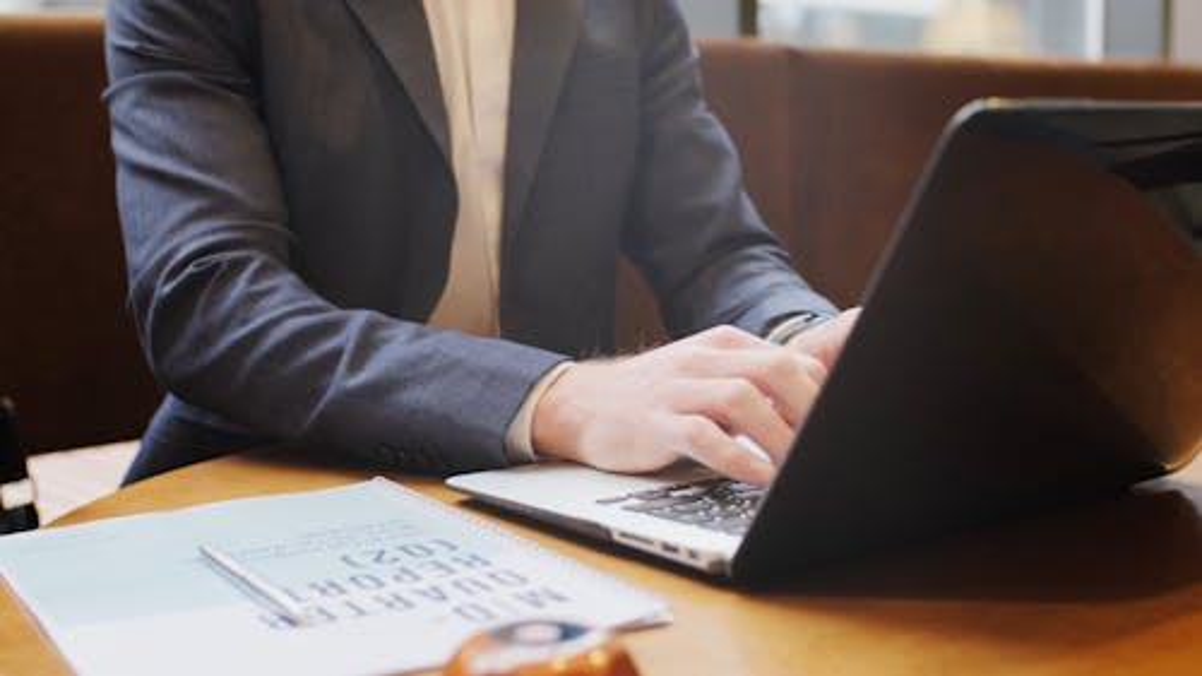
in the picture how much farther away the spot at pixel (6, 467) is than the pen @ (256, 585)
(Unit: m)
I'd say 0.31 m.

in the picture how much farther away the spot at pixel (395, 463) is than the spot at pixel (943, 429)
(Unit: m)
I'd say 0.36 m.

For this image, determine the depth of the spot at pixel (162, 335). (Unit: m)
1.96 m from the camera.

